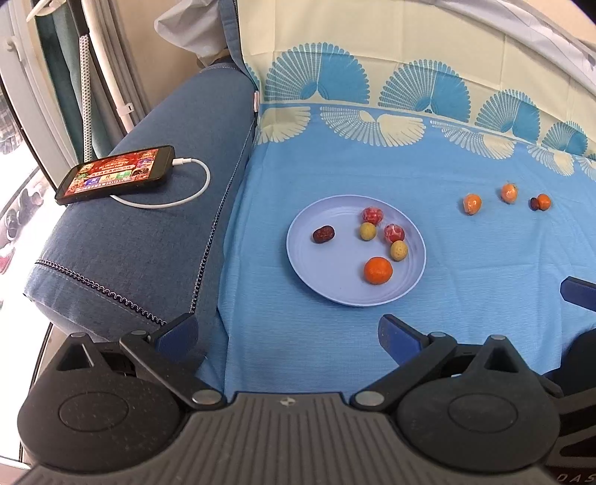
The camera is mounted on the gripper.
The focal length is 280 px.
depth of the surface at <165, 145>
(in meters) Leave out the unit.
0.314
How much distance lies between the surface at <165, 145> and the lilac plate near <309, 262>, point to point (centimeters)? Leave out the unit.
25.0
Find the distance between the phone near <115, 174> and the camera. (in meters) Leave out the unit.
0.274
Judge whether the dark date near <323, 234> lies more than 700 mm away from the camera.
no
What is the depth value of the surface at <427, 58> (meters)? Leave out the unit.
0.517
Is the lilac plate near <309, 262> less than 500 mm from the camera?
yes
